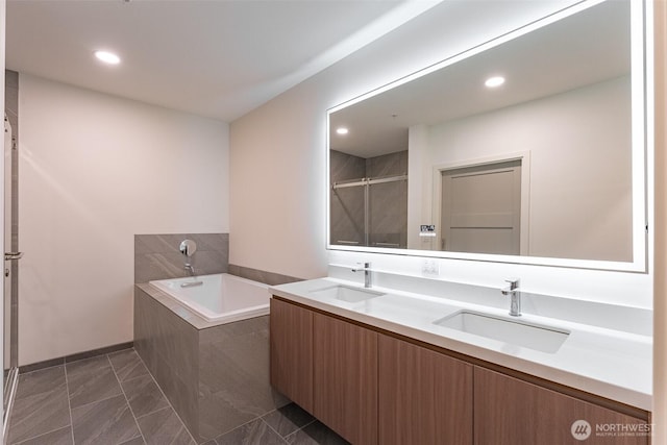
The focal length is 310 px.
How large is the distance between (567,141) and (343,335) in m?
1.36

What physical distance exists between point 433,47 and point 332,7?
62 cm

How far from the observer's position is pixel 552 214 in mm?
1373

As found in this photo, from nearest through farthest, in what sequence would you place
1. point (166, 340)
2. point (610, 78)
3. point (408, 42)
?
point (610, 78), point (408, 42), point (166, 340)

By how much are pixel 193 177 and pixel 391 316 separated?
9.58ft

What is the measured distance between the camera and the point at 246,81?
105 inches

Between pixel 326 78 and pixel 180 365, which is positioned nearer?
pixel 180 365

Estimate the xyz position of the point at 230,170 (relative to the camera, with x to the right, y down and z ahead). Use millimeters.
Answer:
(-1246, -633, 3707)

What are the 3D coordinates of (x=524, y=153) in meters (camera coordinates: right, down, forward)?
(0.91, -0.33, 1.46)

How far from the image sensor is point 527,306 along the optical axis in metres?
1.38

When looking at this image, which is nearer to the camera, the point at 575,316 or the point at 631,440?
the point at 631,440

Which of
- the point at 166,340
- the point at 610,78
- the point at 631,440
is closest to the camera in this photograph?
the point at 631,440

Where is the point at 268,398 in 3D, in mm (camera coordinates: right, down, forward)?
(-440, 1190, 2062)

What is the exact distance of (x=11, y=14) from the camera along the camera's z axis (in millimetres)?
1794

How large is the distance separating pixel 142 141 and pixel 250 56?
163 centimetres

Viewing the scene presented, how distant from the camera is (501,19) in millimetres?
1490

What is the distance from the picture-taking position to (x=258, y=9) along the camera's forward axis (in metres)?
1.77

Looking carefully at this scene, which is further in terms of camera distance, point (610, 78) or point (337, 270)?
point (337, 270)

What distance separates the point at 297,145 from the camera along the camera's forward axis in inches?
107

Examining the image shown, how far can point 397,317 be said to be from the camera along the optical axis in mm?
1387

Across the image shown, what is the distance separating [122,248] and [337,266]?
7.29 ft

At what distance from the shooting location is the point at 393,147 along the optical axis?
2.04 metres

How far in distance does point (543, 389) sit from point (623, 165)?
0.92 m
